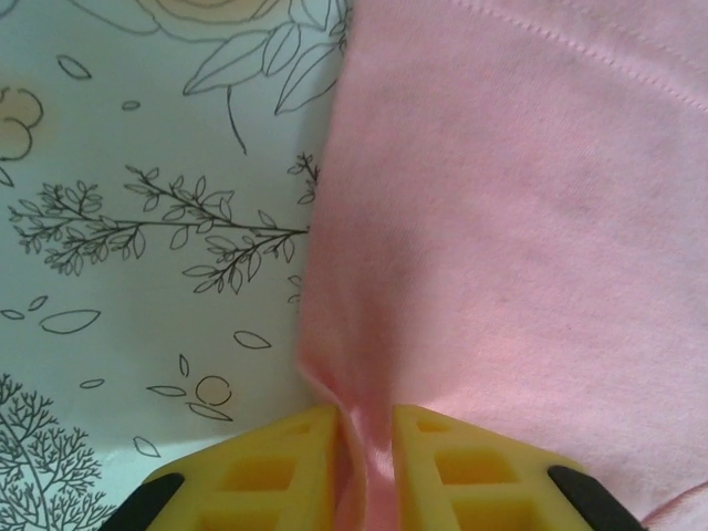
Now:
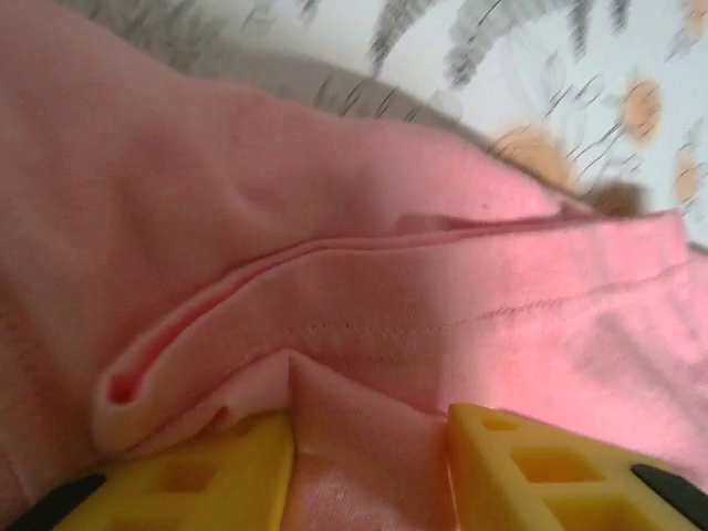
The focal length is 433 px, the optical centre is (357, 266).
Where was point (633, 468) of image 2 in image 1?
on the gripper
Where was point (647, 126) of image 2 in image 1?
out of view
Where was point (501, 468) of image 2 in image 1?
on the gripper
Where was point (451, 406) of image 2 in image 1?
on the gripper
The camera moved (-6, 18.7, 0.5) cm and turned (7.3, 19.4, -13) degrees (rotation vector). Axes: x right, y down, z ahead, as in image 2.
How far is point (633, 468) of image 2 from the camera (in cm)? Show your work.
Match in image 1: it moves with the camera, so can't triangulate
Depth ≈ 6.3 cm
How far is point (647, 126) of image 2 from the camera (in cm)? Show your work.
Match in image 1: out of view, so can't triangulate
Depth ≈ 13.9 cm
